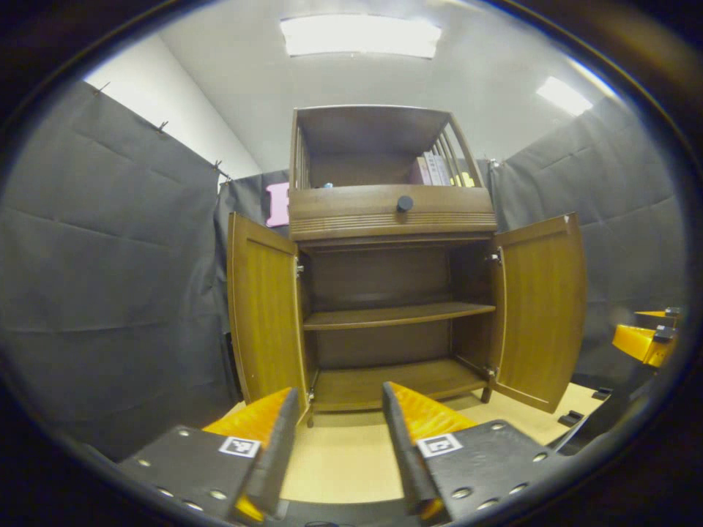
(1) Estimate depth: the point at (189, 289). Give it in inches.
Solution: 54.2 inches
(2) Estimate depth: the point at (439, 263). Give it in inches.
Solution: 39.5 inches
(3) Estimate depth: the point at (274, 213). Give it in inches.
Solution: 72.5 inches
